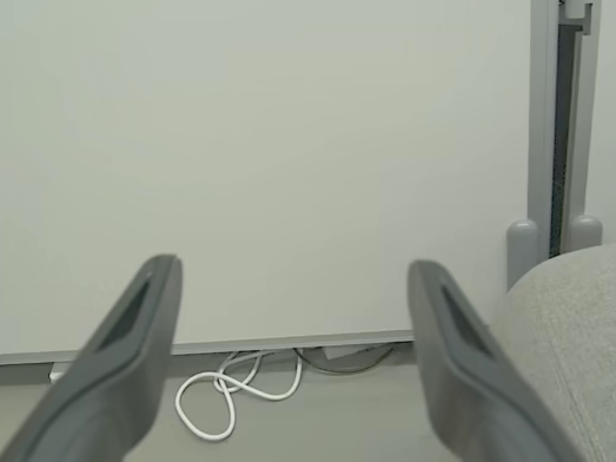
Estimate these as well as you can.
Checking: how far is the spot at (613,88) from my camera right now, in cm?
67 centimeters.
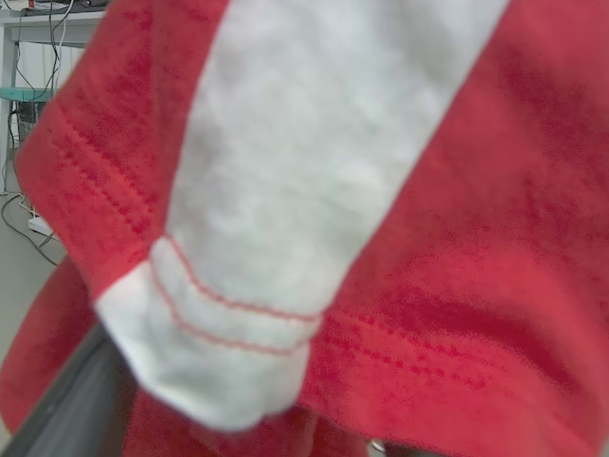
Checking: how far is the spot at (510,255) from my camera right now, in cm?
7 centimeters.
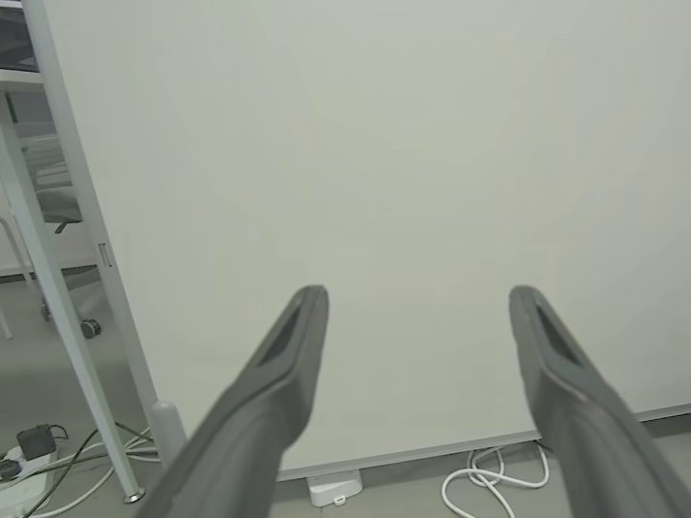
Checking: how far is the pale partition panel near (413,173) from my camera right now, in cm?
68 centimeters.
